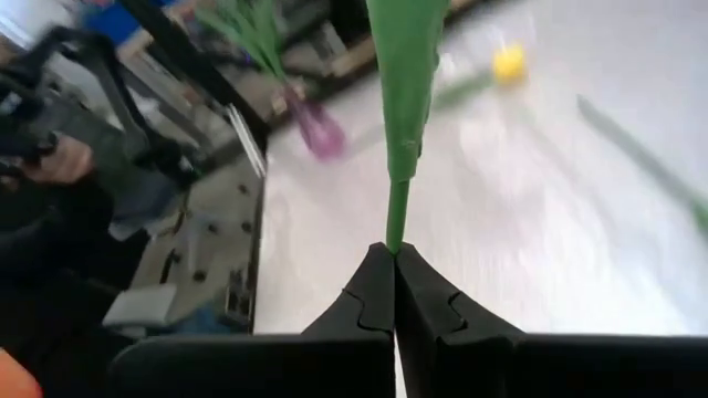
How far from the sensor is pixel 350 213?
21.90 inches

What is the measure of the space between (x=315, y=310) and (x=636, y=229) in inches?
14.67

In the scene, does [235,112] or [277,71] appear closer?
[277,71]

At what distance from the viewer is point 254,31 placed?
1.633 ft

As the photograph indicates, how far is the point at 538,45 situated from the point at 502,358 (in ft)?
2.099

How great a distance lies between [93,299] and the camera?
2.447ft

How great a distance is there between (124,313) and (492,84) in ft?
2.832

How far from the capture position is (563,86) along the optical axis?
48.4cm

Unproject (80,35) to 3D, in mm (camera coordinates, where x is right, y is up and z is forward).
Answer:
(-602, 359, 763)

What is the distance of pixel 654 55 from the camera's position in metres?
0.438

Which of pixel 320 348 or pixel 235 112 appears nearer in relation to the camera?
pixel 320 348

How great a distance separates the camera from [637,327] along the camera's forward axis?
293mm

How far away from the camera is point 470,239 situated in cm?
42.3

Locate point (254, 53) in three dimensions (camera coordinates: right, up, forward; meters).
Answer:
(-0.154, 0.222, 0.531)

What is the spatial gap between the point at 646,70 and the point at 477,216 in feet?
0.897

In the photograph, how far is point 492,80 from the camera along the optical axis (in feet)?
1.861

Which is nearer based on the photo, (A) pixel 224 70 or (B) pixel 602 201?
(B) pixel 602 201
